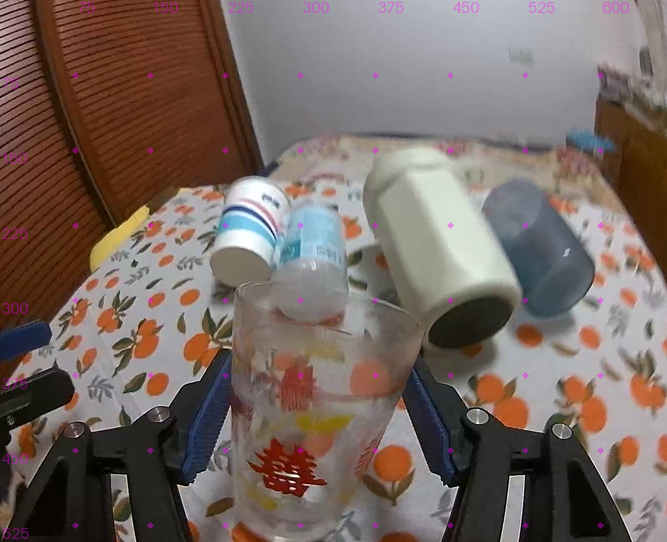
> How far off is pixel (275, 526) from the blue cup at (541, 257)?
0.210 m
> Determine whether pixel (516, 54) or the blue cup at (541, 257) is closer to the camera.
The blue cup at (541, 257)
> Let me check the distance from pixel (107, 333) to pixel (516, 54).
2.266 m
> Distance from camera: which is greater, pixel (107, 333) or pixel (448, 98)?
Pixel (448, 98)
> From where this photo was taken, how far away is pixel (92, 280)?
0.315 m
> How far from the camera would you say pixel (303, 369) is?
0.077 m
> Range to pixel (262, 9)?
1.519 m
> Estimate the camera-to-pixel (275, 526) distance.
0.092 m
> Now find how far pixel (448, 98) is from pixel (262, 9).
1.411 m
